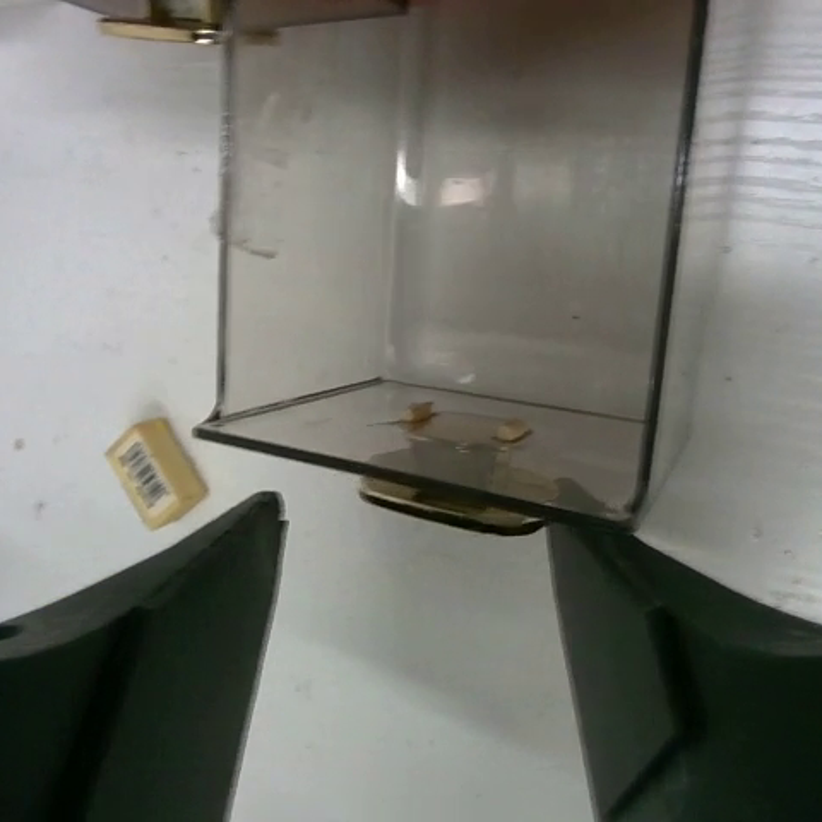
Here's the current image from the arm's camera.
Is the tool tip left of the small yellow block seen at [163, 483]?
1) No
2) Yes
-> 1
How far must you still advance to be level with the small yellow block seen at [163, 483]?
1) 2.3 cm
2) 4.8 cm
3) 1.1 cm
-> 2
